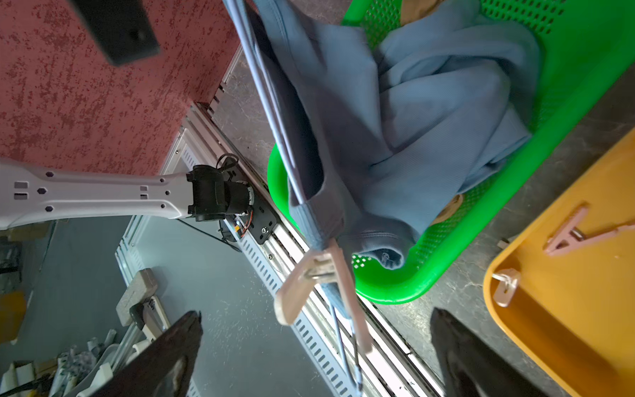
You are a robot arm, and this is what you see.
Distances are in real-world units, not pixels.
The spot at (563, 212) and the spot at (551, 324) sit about 11.9 centimeters from each other.
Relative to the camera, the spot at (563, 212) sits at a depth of 27.2 centimeters.
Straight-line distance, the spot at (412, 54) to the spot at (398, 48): 2.1 centimeters.
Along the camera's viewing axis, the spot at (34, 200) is 23.4 centimeters out.
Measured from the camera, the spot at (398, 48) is 30.1 centimeters away.
